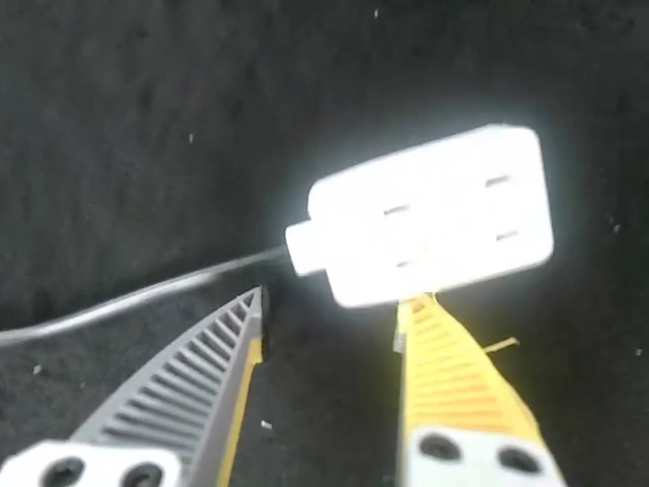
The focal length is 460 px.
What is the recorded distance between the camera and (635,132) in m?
0.125

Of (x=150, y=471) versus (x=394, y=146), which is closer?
(x=150, y=471)

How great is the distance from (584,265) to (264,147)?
0.315ft

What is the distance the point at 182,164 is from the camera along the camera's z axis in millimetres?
126

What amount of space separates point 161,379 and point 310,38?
90 mm

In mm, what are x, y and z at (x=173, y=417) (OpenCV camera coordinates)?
(-25, 33, 84)

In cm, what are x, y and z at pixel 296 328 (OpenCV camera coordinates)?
(-0.5, 2.6, 13.4)

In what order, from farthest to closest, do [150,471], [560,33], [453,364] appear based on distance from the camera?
1. [560,33]
2. [453,364]
3. [150,471]

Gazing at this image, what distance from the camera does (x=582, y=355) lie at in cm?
13.6

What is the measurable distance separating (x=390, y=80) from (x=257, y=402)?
3.92 inches

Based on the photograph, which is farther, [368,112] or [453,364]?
[368,112]

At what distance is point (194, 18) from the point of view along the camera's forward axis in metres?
0.120

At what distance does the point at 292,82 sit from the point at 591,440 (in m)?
0.139

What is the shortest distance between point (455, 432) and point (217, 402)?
0.143ft

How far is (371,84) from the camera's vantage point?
0.123m

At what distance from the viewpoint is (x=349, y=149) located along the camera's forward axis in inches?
4.94

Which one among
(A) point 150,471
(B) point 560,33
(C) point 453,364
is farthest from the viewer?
(B) point 560,33

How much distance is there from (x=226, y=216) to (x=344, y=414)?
2.71 inches

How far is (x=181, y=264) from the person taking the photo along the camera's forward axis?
0.131 m

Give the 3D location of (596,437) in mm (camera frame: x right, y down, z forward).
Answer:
(87, 61, 141)

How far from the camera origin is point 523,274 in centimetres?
13.2

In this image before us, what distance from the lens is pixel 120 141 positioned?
12.5 cm

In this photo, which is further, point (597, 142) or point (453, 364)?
point (597, 142)
